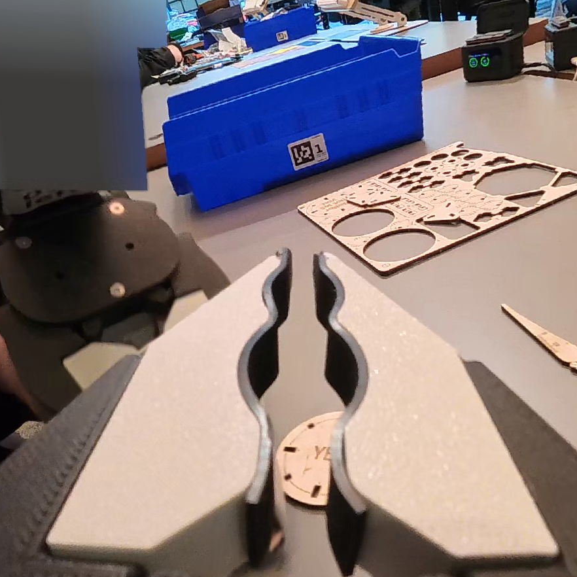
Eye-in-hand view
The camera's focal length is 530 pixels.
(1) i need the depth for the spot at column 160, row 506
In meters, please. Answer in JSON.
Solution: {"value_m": 0.069}
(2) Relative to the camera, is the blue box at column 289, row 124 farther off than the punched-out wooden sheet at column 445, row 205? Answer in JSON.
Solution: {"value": true}
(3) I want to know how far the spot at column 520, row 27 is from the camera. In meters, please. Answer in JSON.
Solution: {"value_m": 0.728}
